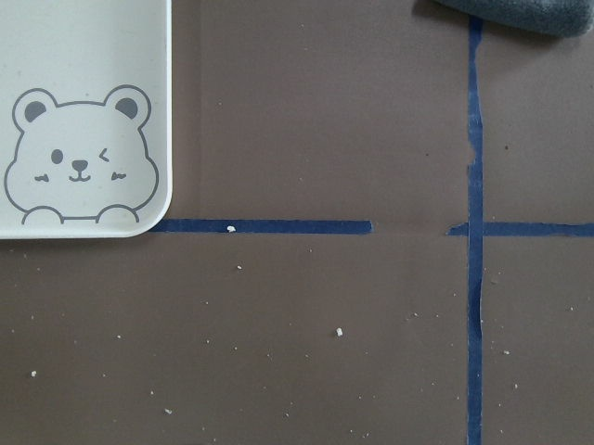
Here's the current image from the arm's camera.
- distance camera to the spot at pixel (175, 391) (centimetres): 30.8
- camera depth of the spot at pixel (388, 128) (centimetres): 30.7
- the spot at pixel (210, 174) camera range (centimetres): 31.3
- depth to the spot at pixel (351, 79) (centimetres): 31.0
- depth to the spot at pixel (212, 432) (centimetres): 30.6
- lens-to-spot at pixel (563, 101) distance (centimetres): 30.1
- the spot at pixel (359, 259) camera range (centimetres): 30.5
